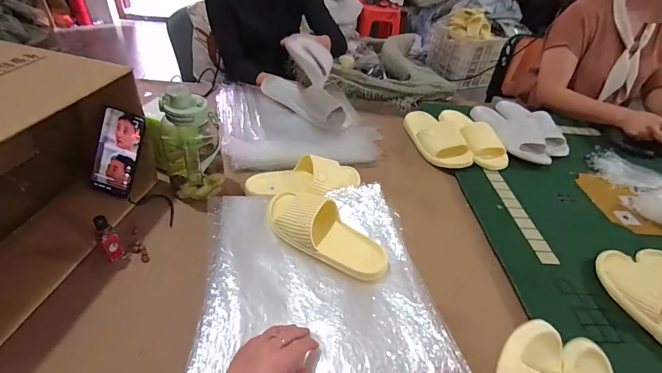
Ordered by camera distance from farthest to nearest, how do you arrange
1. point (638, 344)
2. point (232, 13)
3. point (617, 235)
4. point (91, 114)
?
1. point (232, 13)
2. point (617, 235)
3. point (91, 114)
4. point (638, 344)

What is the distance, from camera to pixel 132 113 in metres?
0.615

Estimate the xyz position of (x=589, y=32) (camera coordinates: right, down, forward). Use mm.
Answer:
(825, -490, 1107)

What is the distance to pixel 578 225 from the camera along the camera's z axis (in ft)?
2.498

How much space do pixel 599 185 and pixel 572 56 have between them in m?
0.475

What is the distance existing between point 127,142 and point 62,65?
155 mm

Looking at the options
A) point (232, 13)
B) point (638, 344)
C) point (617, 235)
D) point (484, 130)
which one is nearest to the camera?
point (638, 344)

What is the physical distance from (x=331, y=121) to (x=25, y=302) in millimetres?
702

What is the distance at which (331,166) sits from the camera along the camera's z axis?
753 millimetres

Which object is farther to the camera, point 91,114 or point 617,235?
point 617,235

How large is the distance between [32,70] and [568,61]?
135.9 centimetres

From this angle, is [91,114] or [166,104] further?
[91,114]

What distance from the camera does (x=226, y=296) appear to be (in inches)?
20.58

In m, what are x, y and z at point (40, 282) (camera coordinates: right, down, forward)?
(-0.424, 0.139, 0.507)

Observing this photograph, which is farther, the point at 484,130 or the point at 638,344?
the point at 484,130

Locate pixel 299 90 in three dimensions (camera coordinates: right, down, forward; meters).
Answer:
(-0.090, -0.274, 0.998)

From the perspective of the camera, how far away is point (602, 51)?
1.113 metres

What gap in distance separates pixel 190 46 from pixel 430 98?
0.975 metres

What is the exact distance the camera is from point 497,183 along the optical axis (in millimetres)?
846

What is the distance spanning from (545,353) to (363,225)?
353mm

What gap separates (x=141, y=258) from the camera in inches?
22.77

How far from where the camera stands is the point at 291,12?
1.208m

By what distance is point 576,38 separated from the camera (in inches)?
44.60
